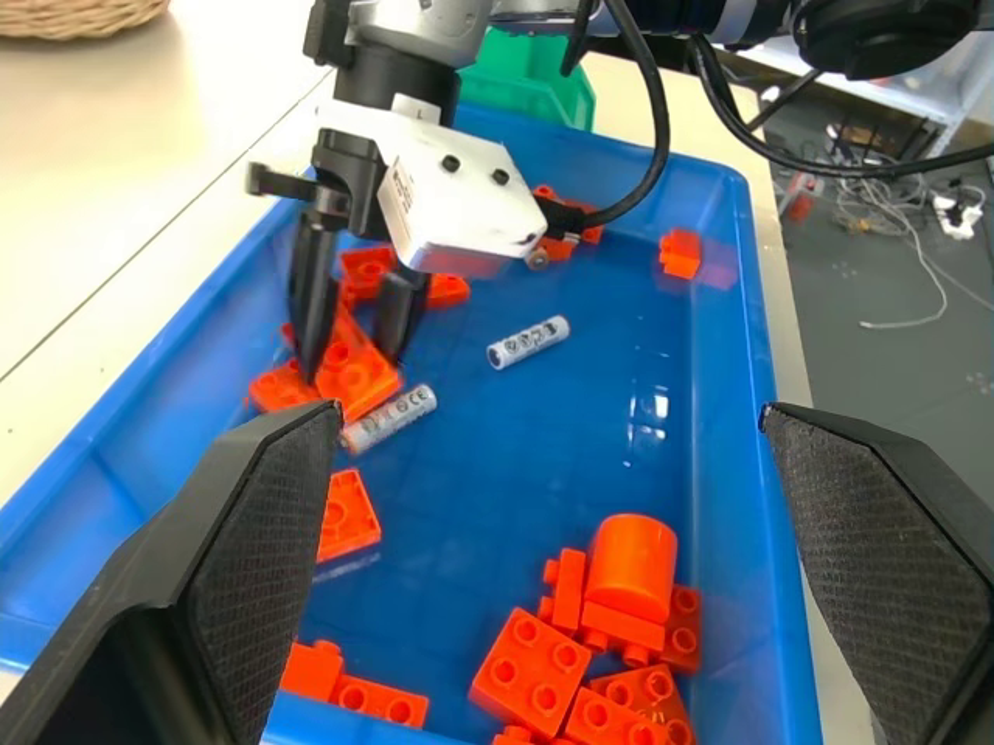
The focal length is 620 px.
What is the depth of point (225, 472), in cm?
7.1
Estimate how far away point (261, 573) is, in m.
0.07
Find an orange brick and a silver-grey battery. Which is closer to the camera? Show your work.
Orange brick: pixel (525, 683), depth ~ 19.5 cm
Silver-grey battery: pixel (550, 332), depth ~ 30.9 cm
Comparison: 19.5 < 30.9
Answer: orange brick
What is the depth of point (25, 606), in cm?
17.1
